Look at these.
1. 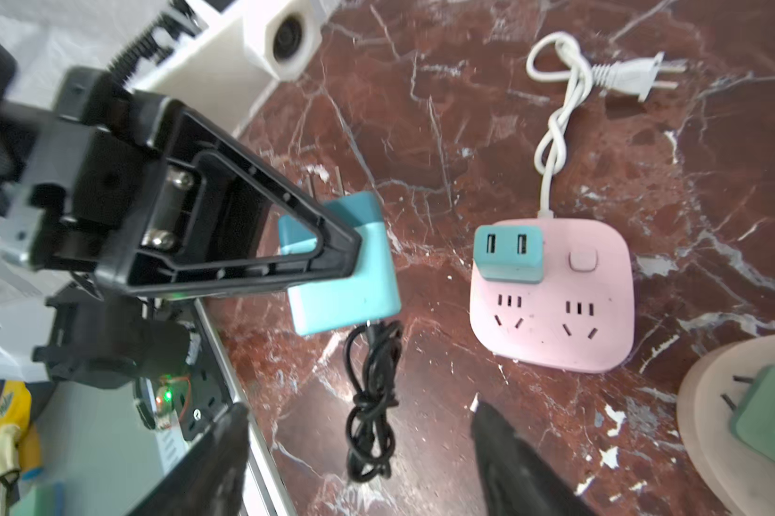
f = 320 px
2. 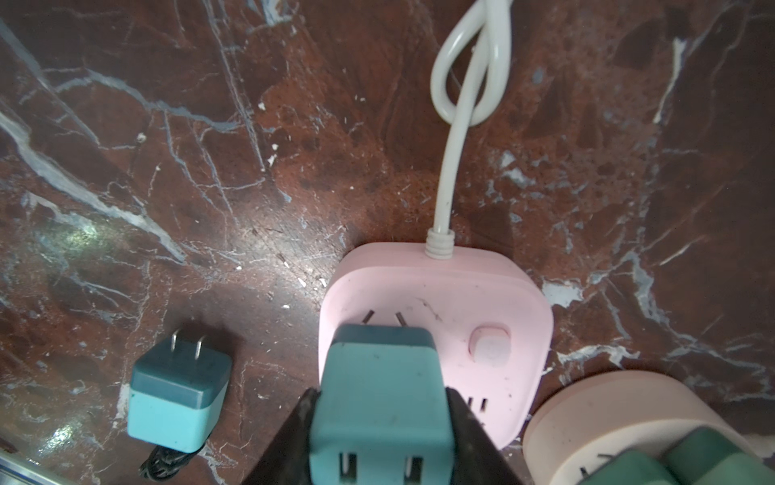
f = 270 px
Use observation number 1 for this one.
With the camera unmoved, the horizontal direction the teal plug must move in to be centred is left.
